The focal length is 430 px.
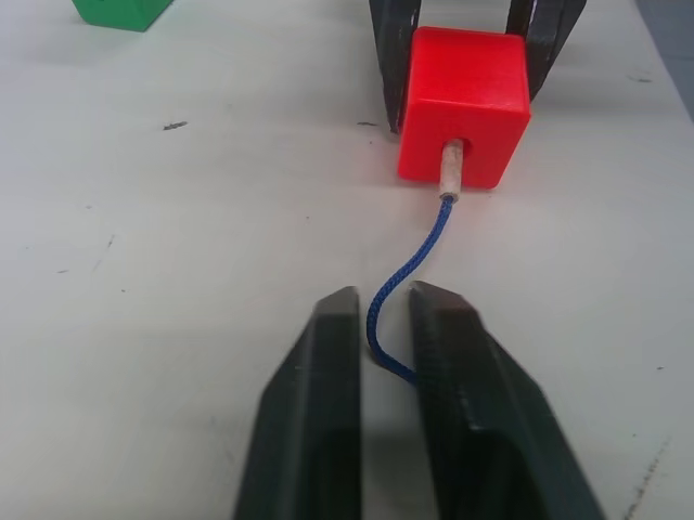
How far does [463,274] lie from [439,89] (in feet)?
0.152

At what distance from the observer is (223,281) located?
111mm

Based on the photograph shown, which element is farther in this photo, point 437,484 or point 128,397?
point 128,397

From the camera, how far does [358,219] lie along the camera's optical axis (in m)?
0.121

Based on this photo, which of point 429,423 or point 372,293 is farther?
point 372,293

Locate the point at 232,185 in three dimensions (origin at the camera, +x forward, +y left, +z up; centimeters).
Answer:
(12.7, 3.4, 2.2)

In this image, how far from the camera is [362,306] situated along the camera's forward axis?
0.346ft

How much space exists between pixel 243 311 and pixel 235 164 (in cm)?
5.0

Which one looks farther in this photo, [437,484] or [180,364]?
[180,364]

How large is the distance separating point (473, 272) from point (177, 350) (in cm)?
7.6

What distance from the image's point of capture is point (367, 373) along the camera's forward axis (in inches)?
3.78

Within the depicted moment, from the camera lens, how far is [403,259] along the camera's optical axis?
0.114m

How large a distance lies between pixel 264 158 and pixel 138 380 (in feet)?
0.237

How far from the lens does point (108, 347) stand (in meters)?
0.103

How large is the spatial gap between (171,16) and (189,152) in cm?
8.2

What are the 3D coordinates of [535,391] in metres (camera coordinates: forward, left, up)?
(0.068, -0.030, -0.021)

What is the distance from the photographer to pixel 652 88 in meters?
0.149

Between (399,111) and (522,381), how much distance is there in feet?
0.282

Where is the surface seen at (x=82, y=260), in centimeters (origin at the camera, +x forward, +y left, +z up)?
(11.6, 7.2, 0.0)

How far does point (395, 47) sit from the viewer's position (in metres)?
0.119

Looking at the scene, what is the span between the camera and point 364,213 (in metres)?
0.122
